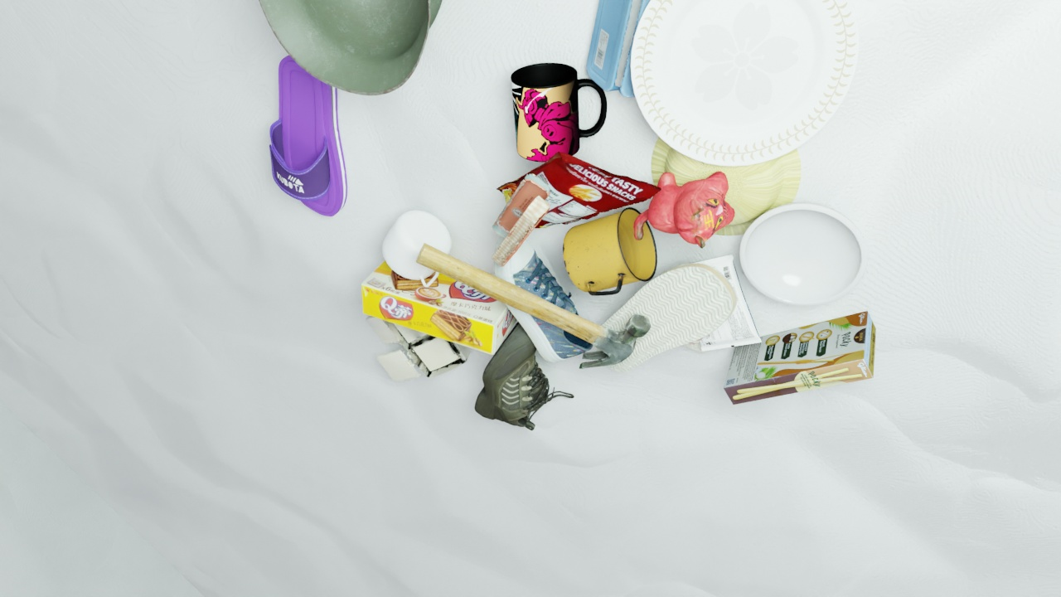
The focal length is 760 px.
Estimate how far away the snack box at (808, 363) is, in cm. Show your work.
Opposite edges: (728, 371), (875, 343)
Real span across the view ≈ 20.0 cm
Span in pixels = √((875 − 728)² + (371 − 343)²) = 150 px
Depth = focal length × real span / span in pixels = 760 × 20.0 / 150 = 101.3 cm
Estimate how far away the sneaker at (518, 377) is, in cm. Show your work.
Opposite edges: (515, 325), (573, 397)
Real span across the view ≈ 15.1 cm
Span in pixels = √((573 − 515)² + (397 − 325)²) = 92 px
Depth = focal length × real span / span in pixels = 760 × 15.1 / 92 = 124.7 cm
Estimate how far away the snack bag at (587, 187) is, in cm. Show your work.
Opposite edges: (502, 212), (659, 189)
Real span across the view ≈ 20.3 cm
Span in pixels = √((659 − 502)² + (212 − 189)²) = 159 px
Depth = focal length × real span / span in pixels = 760 × 20.3 / 159 = 97.0 cm
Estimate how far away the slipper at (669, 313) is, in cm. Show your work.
Opposite edges: (603, 326), (724, 277)
Real span across the view ≈ 18.5 cm
Span in pixels = √((724 − 603)² + (326 − 277)²) = 131 px
Depth = focal length × real span / span in pixels = 760 × 18.5 / 131 = 107.3 cm
